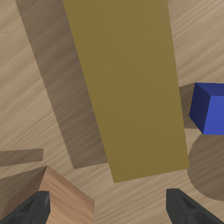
**Question:** Looking at this photo, what's the depth of pixel x=165, y=43? Report lengths in mm. Tell me briefly.
**Answer:** Approximately 152 millimeters.

**Question:** Looking at this photo, what's the depth of pixel x=83, y=18? Report lengths in mm. Tell me briefly.
**Answer:** Approximately 145 millimeters.

**Question:** Looking at this photo, what's the depth of pixel x=71, y=44? Report lengths in mm. Tell me briefly.
**Answer:** Approximately 184 millimeters.

**Question:** Looking at this photo, what's the depth of pixel x=30, y=4? Report lengths in mm. Tell me briefly.
**Answer:** Approximately 173 millimeters.

**Question:** Looking at this photo, what's the depth of pixel x=41, y=184? Report lengths in mm. Tell me briefly.
**Answer:** Approximately 201 millimeters.

**Question:** Looking at this photo, what's the depth of pixel x=67, y=109? Report lengths in mm. Tell me briefly.
**Answer:** Approximately 204 millimeters.

